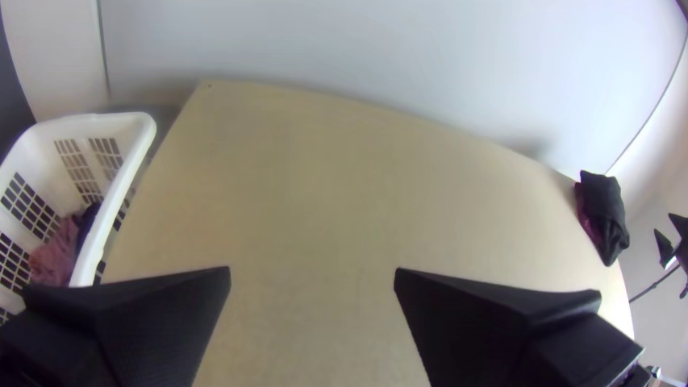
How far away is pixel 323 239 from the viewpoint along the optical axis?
324mm

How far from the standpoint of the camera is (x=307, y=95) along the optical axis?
0.504m

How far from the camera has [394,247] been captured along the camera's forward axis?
34.4cm

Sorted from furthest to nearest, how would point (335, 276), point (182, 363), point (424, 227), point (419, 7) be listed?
1. point (419, 7)
2. point (424, 227)
3. point (335, 276)
4. point (182, 363)

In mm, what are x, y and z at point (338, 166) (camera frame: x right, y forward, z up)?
(-8, 404, 39)

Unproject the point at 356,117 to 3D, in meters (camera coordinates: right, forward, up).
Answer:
(0.025, 0.495, 0.139)

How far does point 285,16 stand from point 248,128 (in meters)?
0.275

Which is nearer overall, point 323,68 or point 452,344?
point 452,344

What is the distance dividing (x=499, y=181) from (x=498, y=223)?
121 millimetres

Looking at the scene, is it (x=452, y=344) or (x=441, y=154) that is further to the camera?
(x=441, y=154)

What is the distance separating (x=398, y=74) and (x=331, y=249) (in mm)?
463

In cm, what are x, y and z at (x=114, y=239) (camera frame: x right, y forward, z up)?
(-28.1, 25.3, -5.4)

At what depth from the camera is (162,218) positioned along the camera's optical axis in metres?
0.277

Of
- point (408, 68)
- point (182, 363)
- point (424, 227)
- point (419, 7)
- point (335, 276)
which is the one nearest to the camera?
point (182, 363)

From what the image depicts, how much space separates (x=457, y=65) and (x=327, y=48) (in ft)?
1.002

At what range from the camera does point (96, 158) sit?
0.368m

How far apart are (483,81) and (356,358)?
2.170 ft

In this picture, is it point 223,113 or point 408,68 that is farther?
point 408,68

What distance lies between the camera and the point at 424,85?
2.023 feet

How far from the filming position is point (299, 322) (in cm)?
25.6

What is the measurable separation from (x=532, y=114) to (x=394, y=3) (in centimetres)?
51.5

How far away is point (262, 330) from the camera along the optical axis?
0.786 feet

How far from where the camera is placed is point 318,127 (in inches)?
17.64
